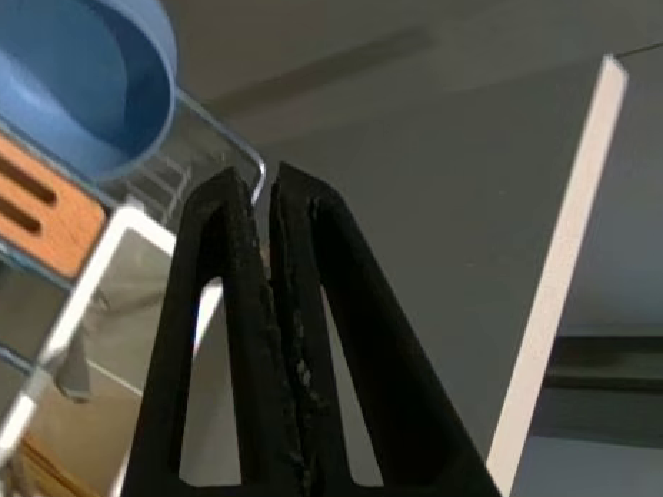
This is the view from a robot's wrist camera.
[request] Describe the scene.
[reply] A black two-fingered gripper reaches over a plain gray surface, with its fingertips close together. On the left, a wire rack holds a round blue container and an orange slotted item. A long, pale, narrow edge runs diagonally on the right.
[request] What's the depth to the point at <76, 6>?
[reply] 17.4 inches
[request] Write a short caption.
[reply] Gripper above a gray surface beside a rack
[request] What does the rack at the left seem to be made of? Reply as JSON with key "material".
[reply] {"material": "metal"}
